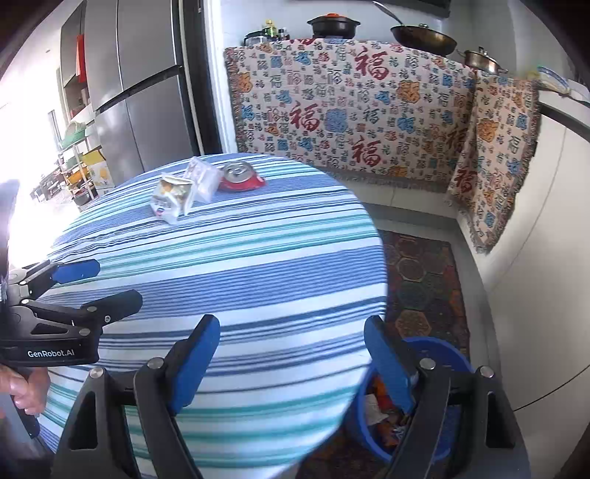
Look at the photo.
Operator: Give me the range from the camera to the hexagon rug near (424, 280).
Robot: Approximately 72.5 centimeters.
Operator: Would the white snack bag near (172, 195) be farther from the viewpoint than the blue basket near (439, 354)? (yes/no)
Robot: No.
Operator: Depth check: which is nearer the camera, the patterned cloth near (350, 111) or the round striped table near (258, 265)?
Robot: The round striped table.
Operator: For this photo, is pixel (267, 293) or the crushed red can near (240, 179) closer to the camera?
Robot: Pixel (267, 293).
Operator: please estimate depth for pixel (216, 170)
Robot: Approximately 30.6 centimeters.
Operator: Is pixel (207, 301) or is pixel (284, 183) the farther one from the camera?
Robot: Pixel (284, 183).
